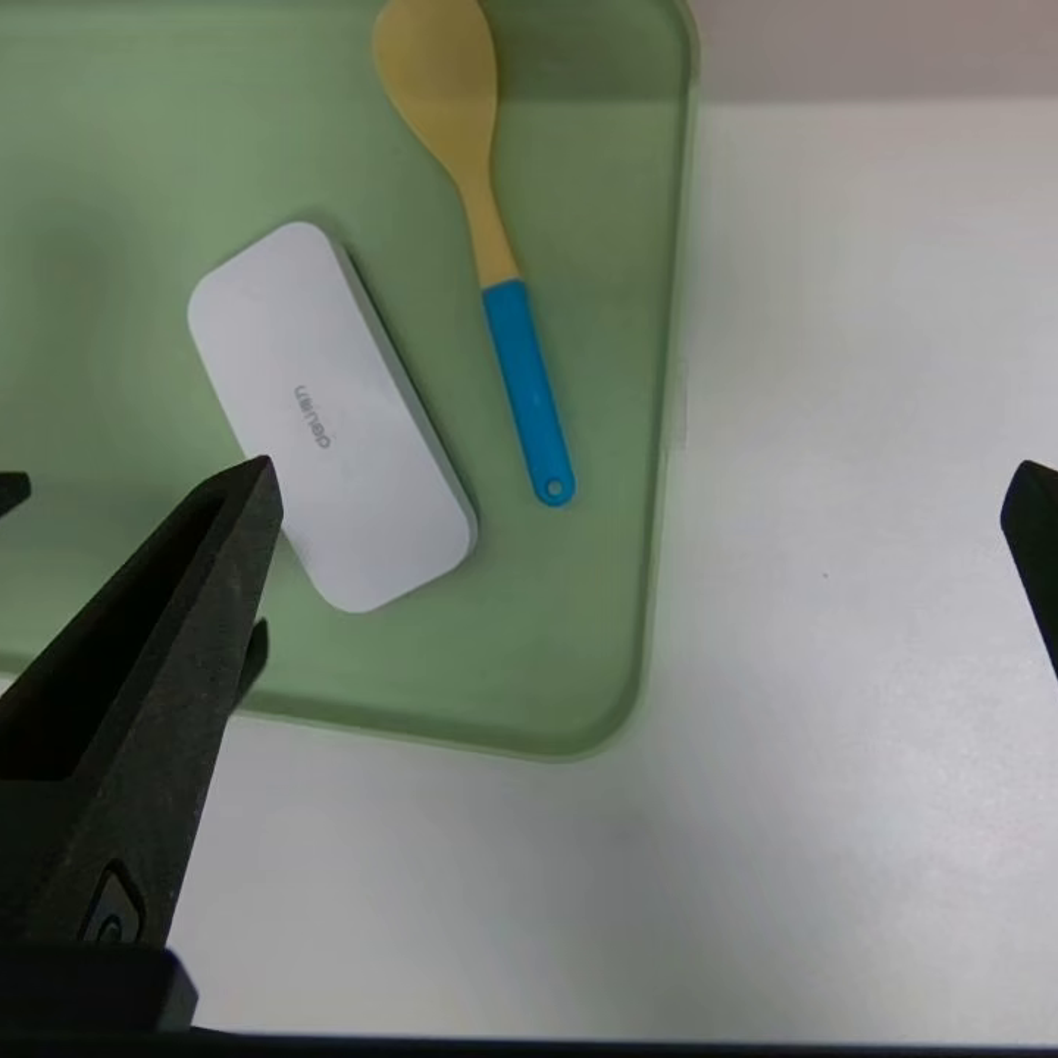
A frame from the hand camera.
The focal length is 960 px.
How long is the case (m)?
About 0.131 m

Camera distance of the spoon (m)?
About 0.324 m

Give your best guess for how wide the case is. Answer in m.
About 0.060 m

